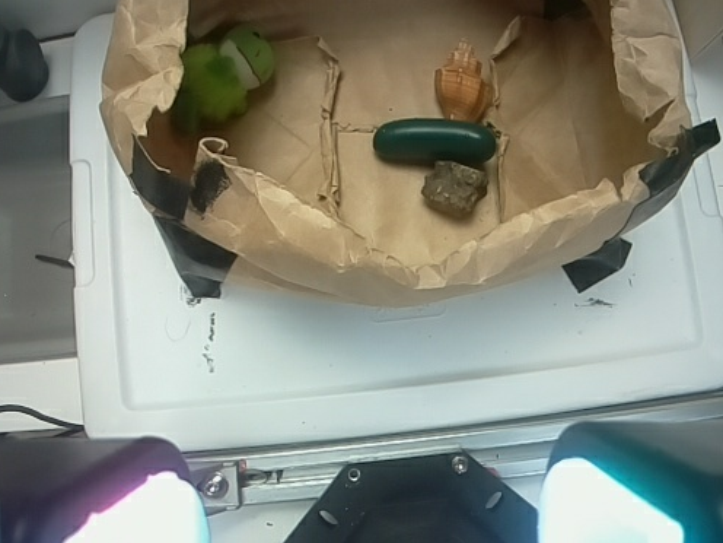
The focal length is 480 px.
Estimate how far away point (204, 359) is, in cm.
29.4
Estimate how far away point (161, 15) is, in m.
0.200
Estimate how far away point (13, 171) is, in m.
0.382
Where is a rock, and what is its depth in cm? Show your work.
Pixel: (452, 190)
Edge pixels: (446, 214), (462, 165)
Size in the image = √((462 − 446)² + (214 − 165)²) = 52 px
Actual size ≈ 2.9 cm
Depth = focal length × actual size / size in the image = 480 × 2.9 / 52 = 26.8 cm
